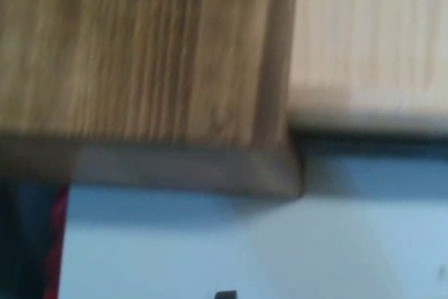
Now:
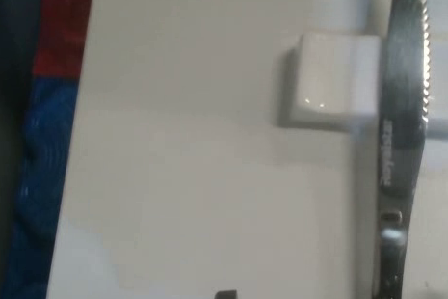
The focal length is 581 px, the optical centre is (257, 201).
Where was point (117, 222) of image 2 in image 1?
out of view
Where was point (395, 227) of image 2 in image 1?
out of view
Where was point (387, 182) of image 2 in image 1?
out of view
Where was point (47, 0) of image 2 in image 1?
[51, 257]
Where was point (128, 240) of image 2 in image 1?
out of view
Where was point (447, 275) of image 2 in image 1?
out of view
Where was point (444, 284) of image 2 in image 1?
out of view
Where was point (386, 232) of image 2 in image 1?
out of view
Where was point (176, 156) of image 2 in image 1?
out of view
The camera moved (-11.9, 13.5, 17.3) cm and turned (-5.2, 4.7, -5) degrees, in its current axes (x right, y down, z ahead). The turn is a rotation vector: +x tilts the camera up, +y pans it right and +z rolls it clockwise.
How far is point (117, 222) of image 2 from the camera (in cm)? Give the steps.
Same point in image 1: out of view, so can't triangulate
Depth by eye ≈ 22.3 cm
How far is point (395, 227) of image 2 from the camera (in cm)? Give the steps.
Same point in image 1: out of view, so can't triangulate
Depth by eye ≈ 21.5 cm
